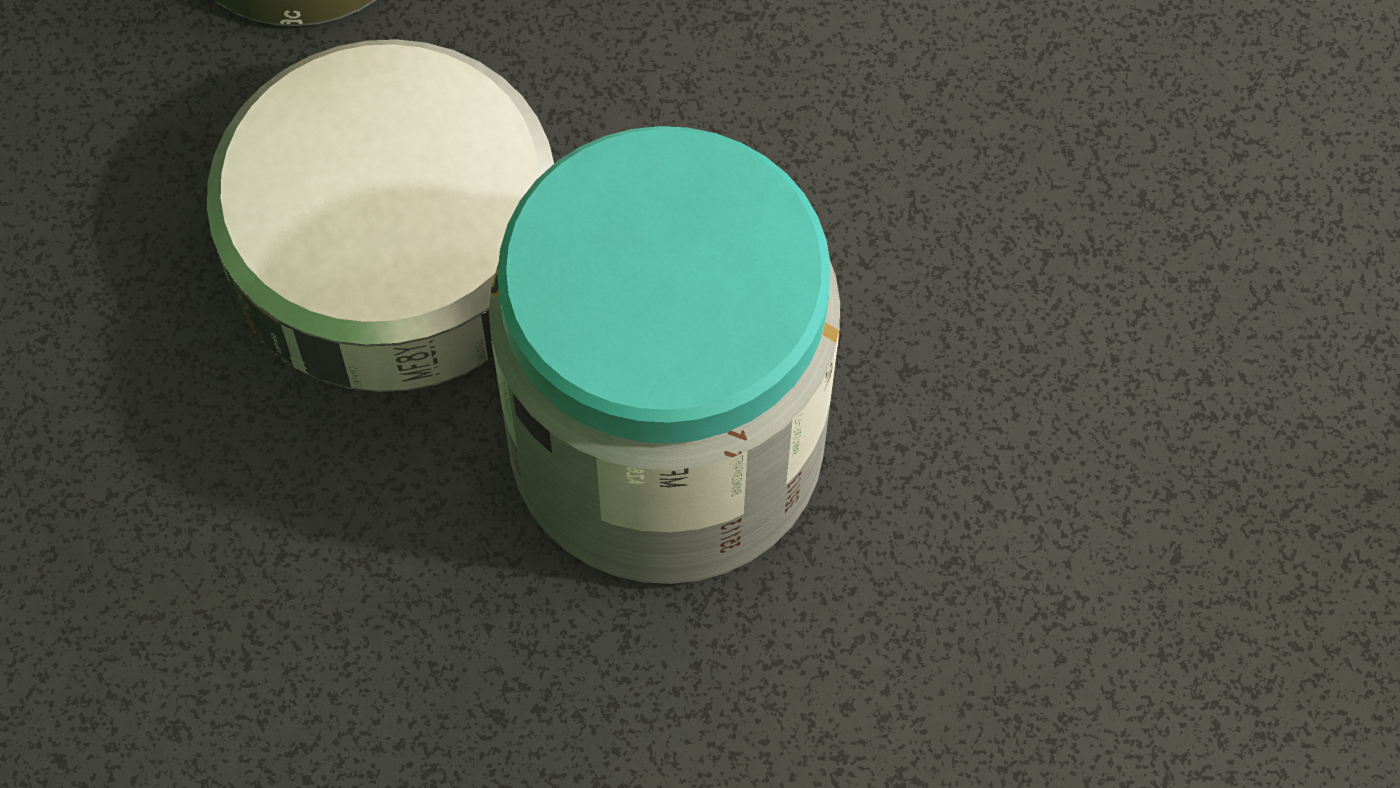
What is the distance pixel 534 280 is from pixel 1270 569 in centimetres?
20.0

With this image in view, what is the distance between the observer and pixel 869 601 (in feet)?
1.984

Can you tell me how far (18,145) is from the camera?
656mm

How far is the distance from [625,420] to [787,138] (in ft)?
0.517

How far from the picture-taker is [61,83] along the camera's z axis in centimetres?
66.4

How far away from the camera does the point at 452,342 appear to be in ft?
1.990

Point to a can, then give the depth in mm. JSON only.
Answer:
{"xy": [373, 210], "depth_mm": 608}

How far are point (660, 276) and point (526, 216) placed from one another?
0.032 m

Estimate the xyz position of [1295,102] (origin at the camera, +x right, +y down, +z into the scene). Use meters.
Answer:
(0.157, -0.077, 0.663)

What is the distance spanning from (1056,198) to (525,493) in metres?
0.161

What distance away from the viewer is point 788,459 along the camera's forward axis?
56.1 centimetres

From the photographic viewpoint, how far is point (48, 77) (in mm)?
664

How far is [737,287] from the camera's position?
533 millimetres

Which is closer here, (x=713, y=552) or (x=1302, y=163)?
(x=713, y=552)

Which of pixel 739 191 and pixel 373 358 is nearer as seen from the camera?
pixel 739 191

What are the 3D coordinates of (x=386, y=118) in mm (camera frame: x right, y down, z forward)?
(-77, -68, 619)

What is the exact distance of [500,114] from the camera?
0.620m

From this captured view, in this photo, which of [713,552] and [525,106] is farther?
[525,106]
